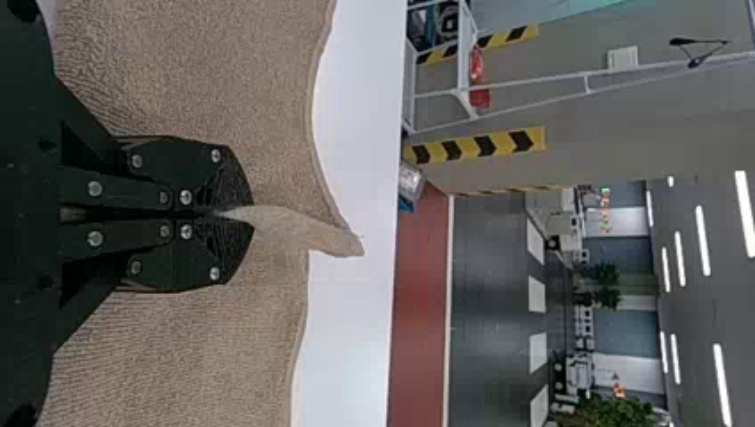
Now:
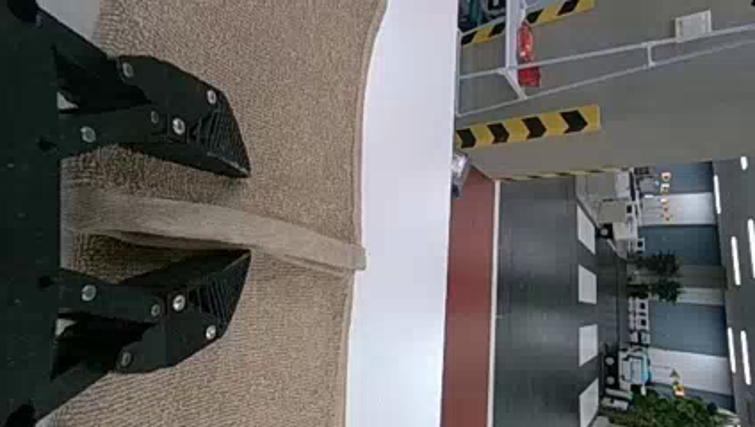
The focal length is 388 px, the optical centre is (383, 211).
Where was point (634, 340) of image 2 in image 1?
[580, 346]
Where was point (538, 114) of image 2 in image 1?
[488, 134]
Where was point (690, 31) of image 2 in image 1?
[620, 63]
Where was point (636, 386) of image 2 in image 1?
[582, 391]
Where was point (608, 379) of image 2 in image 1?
[556, 385]
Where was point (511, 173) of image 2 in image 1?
[465, 188]
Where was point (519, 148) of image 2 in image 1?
[471, 165]
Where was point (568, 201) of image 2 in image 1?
[519, 216]
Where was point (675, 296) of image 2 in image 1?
[615, 303]
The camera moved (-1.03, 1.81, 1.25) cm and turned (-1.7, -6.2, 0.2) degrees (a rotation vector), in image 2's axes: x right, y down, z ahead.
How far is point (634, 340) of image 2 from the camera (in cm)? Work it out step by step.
Match in image 1: (580, 346)
Lens distortion: small
Without the rotation = (580, 346) rotated by (1.7, 6.2, -0.2) degrees = (634, 341)
Shift in y = 341 − 340 = 1 px, too small to triangulate
Depth by eye ≈ 1134.0 cm
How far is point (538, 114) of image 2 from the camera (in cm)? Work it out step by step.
Match in image 1: (488, 134)
Lens distortion: small
Without the rotation = (488, 134) rotated by (1.7, 6.2, -0.2) degrees = (535, 118)
Shift in y = 118 − 114 = 4 px, too small to triangulate
Depth by eye ≈ 196.5 cm
